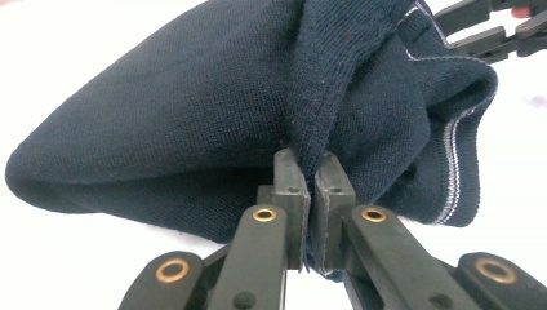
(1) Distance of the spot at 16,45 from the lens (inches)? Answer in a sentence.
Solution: The distance from the camera to the spot at 16,45 is 9.7 inches.
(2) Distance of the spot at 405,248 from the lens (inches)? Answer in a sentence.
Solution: The distance from the camera to the spot at 405,248 is 2.3 inches.
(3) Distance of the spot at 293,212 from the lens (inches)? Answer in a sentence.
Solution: The distance from the camera to the spot at 293,212 is 3.2 inches.
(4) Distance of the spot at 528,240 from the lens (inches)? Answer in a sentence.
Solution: The distance from the camera to the spot at 528,240 is 6.8 inches.
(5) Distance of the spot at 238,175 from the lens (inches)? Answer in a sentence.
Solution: The distance from the camera to the spot at 238,175 is 5.1 inches.
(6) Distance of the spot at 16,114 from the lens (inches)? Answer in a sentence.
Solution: The distance from the camera to the spot at 16,114 is 8.0 inches.
